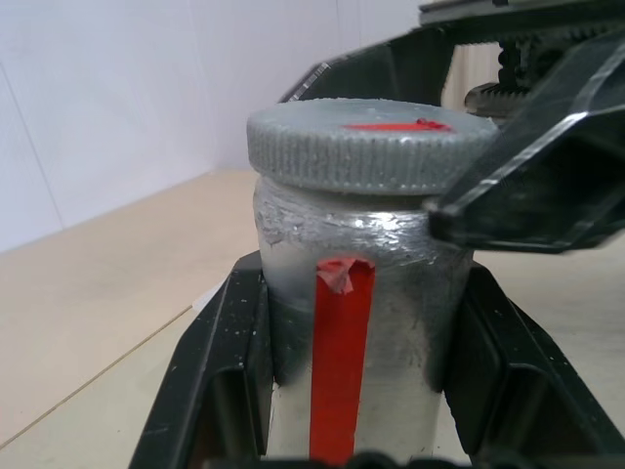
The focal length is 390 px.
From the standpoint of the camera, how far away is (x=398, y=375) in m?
0.069

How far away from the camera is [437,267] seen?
0.061 meters

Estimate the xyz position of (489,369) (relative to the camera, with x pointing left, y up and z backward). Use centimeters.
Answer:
(-2.8, -2.2, -6.1)

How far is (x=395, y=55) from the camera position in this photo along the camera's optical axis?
97 millimetres

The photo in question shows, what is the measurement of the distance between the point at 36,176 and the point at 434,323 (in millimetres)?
699

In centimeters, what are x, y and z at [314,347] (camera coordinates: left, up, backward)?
(0.0, -1.9, -6.5)

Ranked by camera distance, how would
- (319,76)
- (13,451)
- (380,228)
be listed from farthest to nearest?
(13,451)
(319,76)
(380,228)

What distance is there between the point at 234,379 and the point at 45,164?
69.2 cm

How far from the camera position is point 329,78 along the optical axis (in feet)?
0.281

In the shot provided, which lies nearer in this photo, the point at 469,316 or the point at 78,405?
the point at 469,316

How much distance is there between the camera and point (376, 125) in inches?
2.28

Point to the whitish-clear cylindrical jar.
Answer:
(392, 342)

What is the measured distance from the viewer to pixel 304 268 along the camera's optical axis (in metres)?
0.063

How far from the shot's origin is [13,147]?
56.1 cm

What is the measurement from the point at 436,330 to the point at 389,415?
0.020 m

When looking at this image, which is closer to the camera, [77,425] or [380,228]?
[380,228]

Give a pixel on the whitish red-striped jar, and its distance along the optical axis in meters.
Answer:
(352, 353), 0.064 meters

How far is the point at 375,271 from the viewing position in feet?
0.194
